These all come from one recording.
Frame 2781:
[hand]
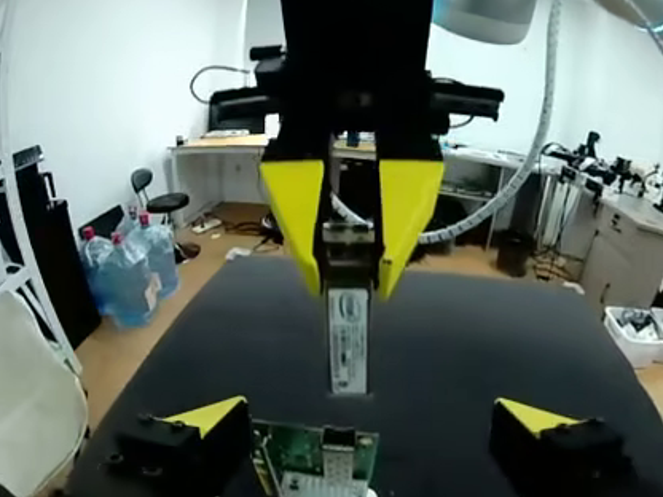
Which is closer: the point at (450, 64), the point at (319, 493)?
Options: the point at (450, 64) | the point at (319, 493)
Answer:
the point at (319, 493)
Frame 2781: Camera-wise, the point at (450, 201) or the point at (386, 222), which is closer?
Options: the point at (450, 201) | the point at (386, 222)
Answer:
the point at (386, 222)
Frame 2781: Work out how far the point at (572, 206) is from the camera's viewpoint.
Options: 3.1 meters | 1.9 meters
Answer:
1.9 meters
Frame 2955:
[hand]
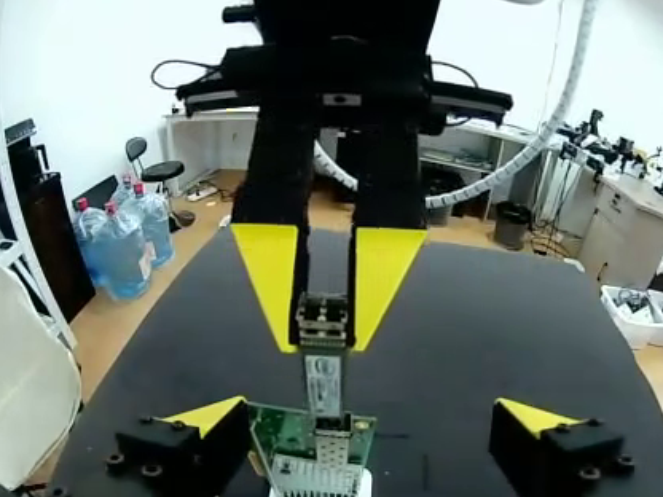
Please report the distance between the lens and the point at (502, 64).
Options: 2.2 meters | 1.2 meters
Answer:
2.2 meters
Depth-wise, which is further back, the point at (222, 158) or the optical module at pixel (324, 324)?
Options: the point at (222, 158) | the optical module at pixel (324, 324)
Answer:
the point at (222, 158)
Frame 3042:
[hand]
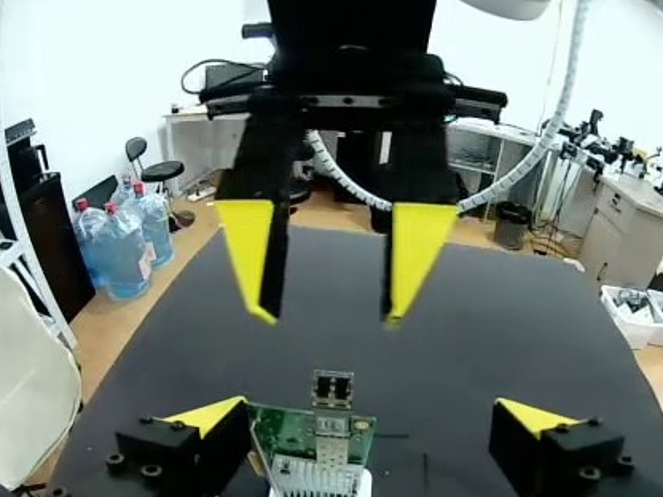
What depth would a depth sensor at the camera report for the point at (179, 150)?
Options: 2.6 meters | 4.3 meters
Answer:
2.6 meters
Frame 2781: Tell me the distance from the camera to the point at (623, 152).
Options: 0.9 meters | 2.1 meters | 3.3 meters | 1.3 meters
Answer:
2.1 meters
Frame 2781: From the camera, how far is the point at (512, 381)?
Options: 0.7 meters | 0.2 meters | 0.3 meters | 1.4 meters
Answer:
0.3 meters
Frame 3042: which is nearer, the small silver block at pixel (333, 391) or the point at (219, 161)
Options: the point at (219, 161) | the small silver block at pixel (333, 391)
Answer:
the small silver block at pixel (333, 391)
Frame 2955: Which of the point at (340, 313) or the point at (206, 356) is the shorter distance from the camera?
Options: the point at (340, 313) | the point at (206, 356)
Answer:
the point at (340, 313)
